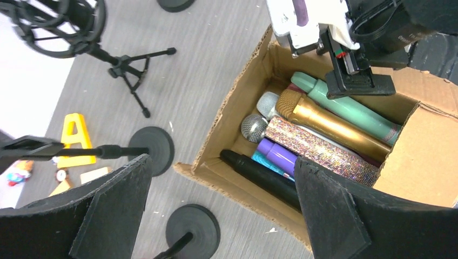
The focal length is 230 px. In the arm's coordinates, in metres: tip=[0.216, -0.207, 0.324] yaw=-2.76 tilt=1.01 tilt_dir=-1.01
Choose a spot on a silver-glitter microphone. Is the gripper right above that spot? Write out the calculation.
Silver-glitter microphone: at (255, 123)
Spot straight below the gripper: (265, 158)
Error right in the image ≈ -0.018 m
Error up in the image ≈ 0.059 m
Image right, in the arm's axes = (cos(yaw), sin(yaw)) = (cos(-2.76), sin(-2.76)) = (-0.928, -0.372)
Image up, in the arm's axes = (-sin(yaw), cos(yaw)) = (0.372, -0.928)
Move = error right · image right + error up · image up = -0.018 · (-0.928, -0.372) + 0.059 · (0.372, -0.928) = (0.039, -0.048) m
Target = tip + move = (0.216, -0.207) + (0.039, -0.048) = (0.255, -0.255) m
Length of the move = √(0.039² + (-0.048)²) = 0.062 m
Lined up (within 0.02 m)? 0.062 ≥ 0.02, so no
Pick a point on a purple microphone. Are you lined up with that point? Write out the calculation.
Purple microphone: at (277, 154)
Spot straight below the gripper: (265, 158)
Error right in the image ≈ 0.020 m
Error up in the image ≈ 0.007 m
Image right, in the arm's axes = (cos(yaw), sin(yaw)) = (cos(-2.76), sin(-2.76)) = (-0.928, -0.372)
Image up, in the arm's axes = (-sin(yaw), cos(yaw)) = (0.372, -0.928)
Move = error right · image right + error up · image up = 0.020 · (-0.928, -0.372) + 0.007 · (0.372, -0.928) = (-0.016, -0.014) m
Target = tip + move = (0.216, -0.207) + (-0.016, -0.014) = (0.200, -0.221) m
Length of the move = √((-0.016)² + (-0.014)²) = 0.021 m
Lined up (within 0.02 m)? 0.021 ≥ 0.02, so no
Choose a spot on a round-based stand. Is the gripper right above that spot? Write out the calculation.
Round-based stand: at (152, 137)
Spot straight below the gripper: (265, 158)
Error right in the image ≈ -0.246 m
Error up in the image ≈ 0.043 m
Image right, in the arm's axes = (cos(yaw), sin(yaw)) = (cos(-2.76), sin(-2.76)) = (-0.928, -0.372)
Image up, in the arm's axes = (-sin(yaw), cos(yaw)) = (0.372, -0.928)
Move = error right · image right + error up · image up = -0.246 · (-0.928, -0.372) + 0.043 · (0.372, -0.928) = (0.244, 0.052) m
Target = tip + move = (0.216, -0.207) + (0.244, 0.052) = (0.460, -0.155) m
Length of the move = √(0.244² + 0.052²) = 0.249 m
Lined up (within 0.02 m)? 0.249 ≥ 0.02, so no
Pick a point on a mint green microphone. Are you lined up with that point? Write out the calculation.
Mint green microphone: at (344, 106)
Spot straight below the gripper: (265, 158)
Error right in the image ≈ 0.121 m
Error up in the image ≈ 0.078 m
Image right, in the arm's axes = (cos(yaw), sin(yaw)) = (cos(-2.76), sin(-2.76)) = (-0.928, -0.372)
Image up, in the arm's axes = (-sin(yaw), cos(yaw)) = (0.372, -0.928)
Move = error right · image right + error up · image up = 0.121 · (-0.928, -0.372) + 0.078 · (0.372, -0.928) = (-0.083, -0.117) m
Target = tip + move = (0.216, -0.207) + (-0.083, -0.117) = (0.133, -0.324) m
Length of the move = √((-0.083)² + (-0.117)²) = 0.143 m
Lined up (within 0.02 m)? 0.143 ≥ 0.02, so no
